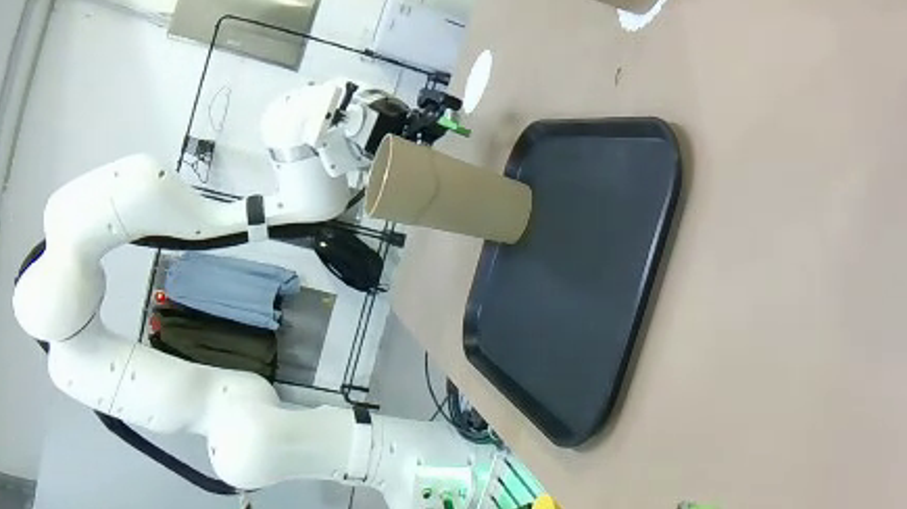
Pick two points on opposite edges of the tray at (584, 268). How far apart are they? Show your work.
True size ~ 26.4 cm
Edges: (528, 415), (615, 117)
Size in the image = sqrt((615 - 528)**2 + (415 - 117)**2) = 310 px
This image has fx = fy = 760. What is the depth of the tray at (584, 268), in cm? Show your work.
Distance = focal length * true size / size in the image = 760 * 26.4 / 310 = 64.7 cm
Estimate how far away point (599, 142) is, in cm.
64.2
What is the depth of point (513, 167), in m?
0.81
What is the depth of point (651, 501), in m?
0.48
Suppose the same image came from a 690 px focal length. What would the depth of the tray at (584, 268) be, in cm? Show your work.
Distance = focal length * true size / size in the image = 690 * 26.4 / 310 = 58.8 cm
